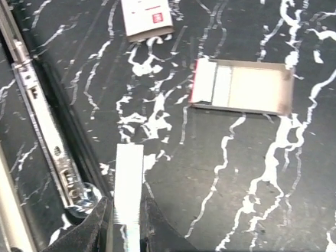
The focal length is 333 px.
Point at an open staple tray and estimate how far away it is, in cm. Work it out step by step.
Location: (244, 86)
Edges: (195, 82), (292, 90)
Size in pixels = √((292 − 195)² + (90 − 82)²) = 97 px
Physical size ≈ 7.6 cm
Distance = focal length × physical size / size in pixels = 333 × 7.6 / 97 = 26.1 cm
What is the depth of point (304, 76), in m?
0.262
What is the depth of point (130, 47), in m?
0.294
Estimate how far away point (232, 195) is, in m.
0.256
